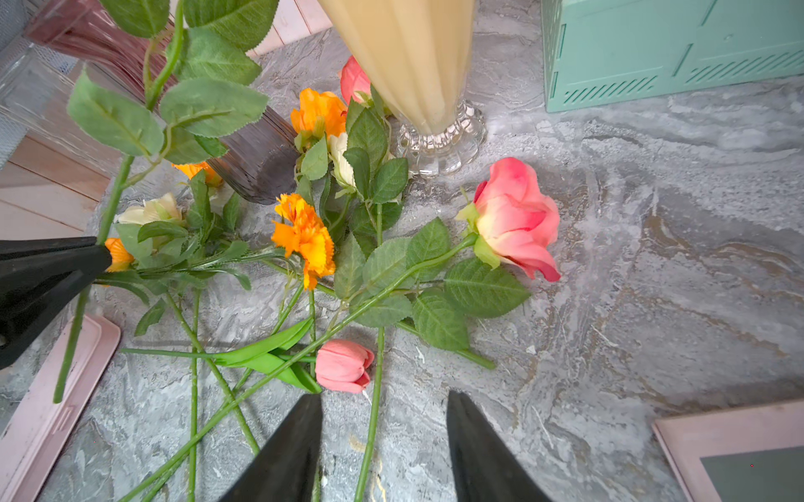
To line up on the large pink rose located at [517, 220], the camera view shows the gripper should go up.
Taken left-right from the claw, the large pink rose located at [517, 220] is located 86 mm right.
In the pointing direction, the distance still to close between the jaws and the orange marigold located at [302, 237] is 146 mm.
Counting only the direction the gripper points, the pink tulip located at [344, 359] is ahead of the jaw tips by 97 mm.
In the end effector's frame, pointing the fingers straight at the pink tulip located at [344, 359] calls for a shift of 34 mm left and 84 mm down.
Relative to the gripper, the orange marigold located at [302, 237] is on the left.
